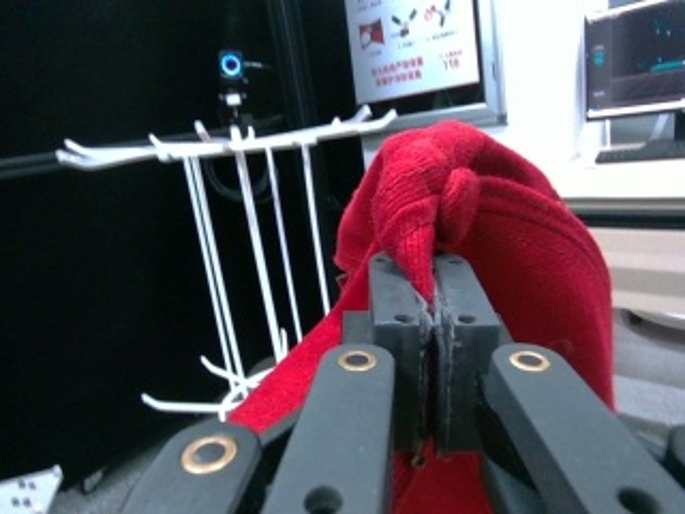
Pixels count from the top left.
Need depth of the surface at (285, 41) from the camera. Give it in metres. Just the number.
1.50
Camera distance of the surface at (16, 217)? Give it in metres. Just the number.
1.12
Work out which of the surface at (630, 88) and the surface at (1, 31) is closer to the camera.
surface at (1, 31)
What distance is the surface at (215, 39) from the camera at? Give it in metres. Just the number.
1.40
how far away is the surface at (172, 262) from the camera in this shot
Give it in metres. Just the number.
1.40
Using depth, how far is the surface at (1, 31) from the surface at (360, 37)? Give it in metres. Just the number.
0.99
